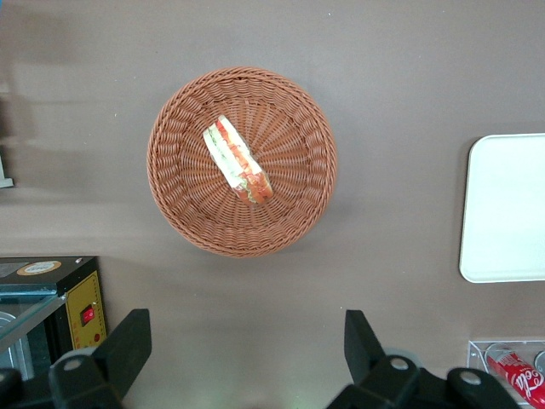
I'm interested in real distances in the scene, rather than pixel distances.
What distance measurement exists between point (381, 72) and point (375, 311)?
426mm

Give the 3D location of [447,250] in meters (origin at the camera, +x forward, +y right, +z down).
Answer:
(0.599, 0.314, 0.075)

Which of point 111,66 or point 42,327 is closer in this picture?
point 42,327

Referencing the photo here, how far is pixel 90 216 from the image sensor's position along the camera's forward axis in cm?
58.6

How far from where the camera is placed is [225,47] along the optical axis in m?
0.53

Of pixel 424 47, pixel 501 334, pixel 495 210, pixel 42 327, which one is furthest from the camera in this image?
pixel 501 334

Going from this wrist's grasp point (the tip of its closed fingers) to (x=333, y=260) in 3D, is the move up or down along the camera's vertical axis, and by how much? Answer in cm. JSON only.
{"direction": "down", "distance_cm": 4.1}

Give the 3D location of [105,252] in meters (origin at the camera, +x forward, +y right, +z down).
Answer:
(0.600, -0.310, 0.080)

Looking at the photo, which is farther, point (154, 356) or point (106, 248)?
point (154, 356)

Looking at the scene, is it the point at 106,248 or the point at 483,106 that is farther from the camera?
the point at 106,248

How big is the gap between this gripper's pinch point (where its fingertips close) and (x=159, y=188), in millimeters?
399

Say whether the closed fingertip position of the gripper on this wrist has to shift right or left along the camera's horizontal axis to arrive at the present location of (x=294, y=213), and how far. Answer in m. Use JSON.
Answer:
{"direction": "right", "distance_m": 0.045}

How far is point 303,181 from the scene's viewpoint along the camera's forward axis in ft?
1.83

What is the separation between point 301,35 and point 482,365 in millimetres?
695

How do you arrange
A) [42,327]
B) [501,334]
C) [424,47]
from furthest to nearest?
[501,334] → [424,47] → [42,327]

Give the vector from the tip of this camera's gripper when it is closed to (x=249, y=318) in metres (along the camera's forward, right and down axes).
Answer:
(0.465, -0.037, 0.156)

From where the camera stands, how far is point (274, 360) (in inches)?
25.56

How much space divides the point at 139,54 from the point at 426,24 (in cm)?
45.9

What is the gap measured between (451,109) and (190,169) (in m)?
0.45

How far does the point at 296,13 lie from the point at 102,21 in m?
0.31

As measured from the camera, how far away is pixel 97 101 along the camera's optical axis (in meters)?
0.54

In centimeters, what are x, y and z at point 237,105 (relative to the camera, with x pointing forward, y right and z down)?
(53.4, -6.1, -16.8)

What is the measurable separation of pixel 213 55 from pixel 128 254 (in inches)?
14.83

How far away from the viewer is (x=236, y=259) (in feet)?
1.98

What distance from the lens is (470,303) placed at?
2.040ft

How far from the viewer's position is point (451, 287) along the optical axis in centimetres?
61.5

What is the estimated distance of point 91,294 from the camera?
57.2 centimetres
